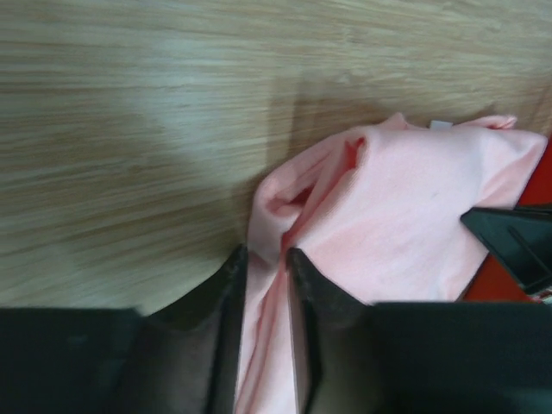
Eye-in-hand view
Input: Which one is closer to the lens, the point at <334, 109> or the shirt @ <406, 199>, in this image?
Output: The point at <334, 109>, by the look of it.
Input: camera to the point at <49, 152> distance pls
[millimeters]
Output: Looks like 87 millimeters.
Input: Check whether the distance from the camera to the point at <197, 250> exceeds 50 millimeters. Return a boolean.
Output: true
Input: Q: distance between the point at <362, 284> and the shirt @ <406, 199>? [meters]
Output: About 0.056 meters.
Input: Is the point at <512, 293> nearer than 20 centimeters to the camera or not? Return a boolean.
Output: false
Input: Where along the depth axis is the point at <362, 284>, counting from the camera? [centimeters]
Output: The camera is 19.8 centimeters from the point at <362, 284>.
